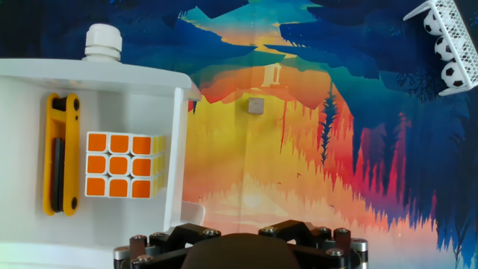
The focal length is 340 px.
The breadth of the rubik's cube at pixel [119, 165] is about 7.0 cm.
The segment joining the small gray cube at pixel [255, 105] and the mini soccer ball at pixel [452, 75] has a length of 25.5 cm.
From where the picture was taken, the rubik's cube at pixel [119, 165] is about 29.4 cm away.
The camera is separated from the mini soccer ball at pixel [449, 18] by 42.3 cm.
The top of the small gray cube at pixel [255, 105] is 1.8 cm above the tabletop.
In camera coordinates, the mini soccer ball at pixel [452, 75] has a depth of 43.4 cm.
